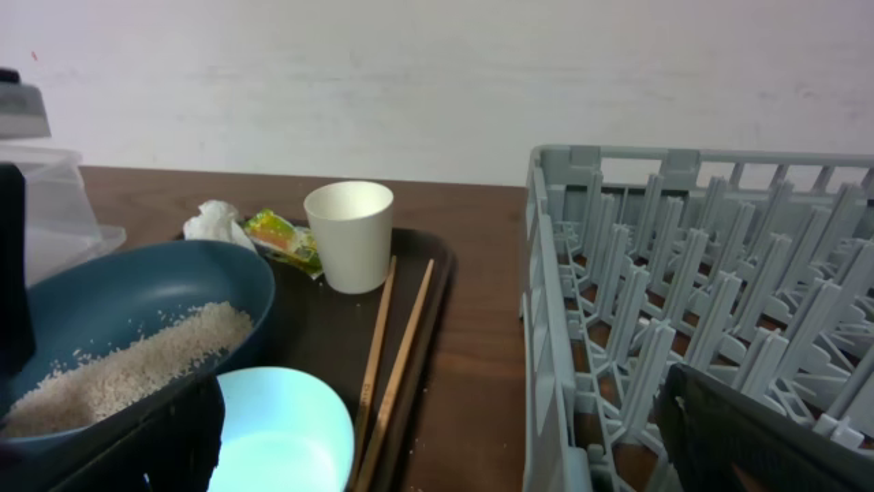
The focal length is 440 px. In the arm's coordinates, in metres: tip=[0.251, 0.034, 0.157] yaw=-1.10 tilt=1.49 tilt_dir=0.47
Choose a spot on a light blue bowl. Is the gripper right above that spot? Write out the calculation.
Light blue bowl: at (287, 451)
Going straight down, the gripper lands: below the image
Gap right in the image: about -0.094 m
Gap up in the image: about 0.104 m
Image right, in the arm's axes = (cos(yaw), sin(yaw)) = (cos(-1.10), sin(-1.10)) = (0.454, -0.891)
Image up, in the arm's axes = (-sin(yaw), cos(yaw)) = (0.891, 0.454)
Move = gap right * image right + gap up * image up = -0.094 * (0.454, -0.891) + 0.104 * (0.891, 0.454) = (0.050, 0.131) m
Goal = tip + move = (0.251, 0.034) + (0.050, 0.131) = (0.301, 0.165) m
Distance to move = sqrt(0.050^2 + 0.131^2) = 0.140 m
Lined up (within 0.02 m)? 0.140 >= 0.02, so no
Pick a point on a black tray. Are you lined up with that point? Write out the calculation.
Black tray: at (322, 320)
Going straight down, the gripper lands: below the image
Gap right in the image: about -0.099 m
Gap up in the image: about 0.226 m
Image right, in the arm's axes = (cos(yaw), sin(yaw)) = (cos(-1.10), sin(-1.10)) = (0.454, -0.891)
Image up, in the arm's axes = (-sin(yaw), cos(yaw)) = (0.891, 0.454)
Move = gap right * image right + gap up * image up = -0.099 * (0.454, -0.891) + 0.226 * (0.891, 0.454) = (0.156, 0.191) m
Goal = tip + move = (0.251, 0.034) + (0.156, 0.191) = (0.407, 0.225) m
Distance to move = sqrt(0.156^2 + 0.191^2) = 0.247 m
Lined up (within 0.02 m)? 0.247 >= 0.02, so no
